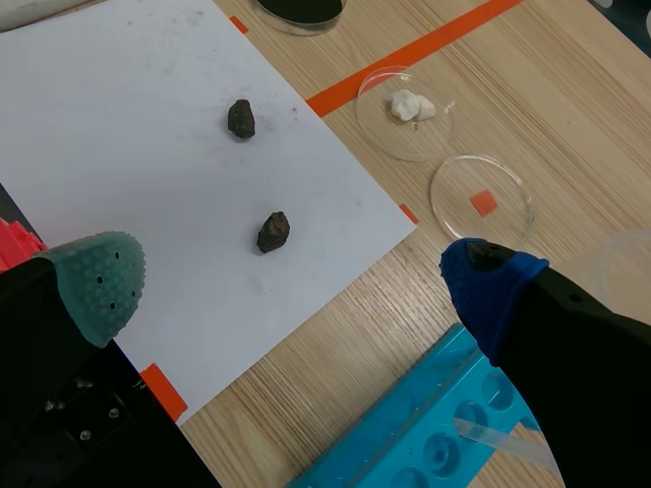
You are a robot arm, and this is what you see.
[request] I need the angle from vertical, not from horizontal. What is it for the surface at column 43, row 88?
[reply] 90°
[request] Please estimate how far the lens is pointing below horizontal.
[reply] 67°
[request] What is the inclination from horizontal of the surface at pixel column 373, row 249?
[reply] 0°
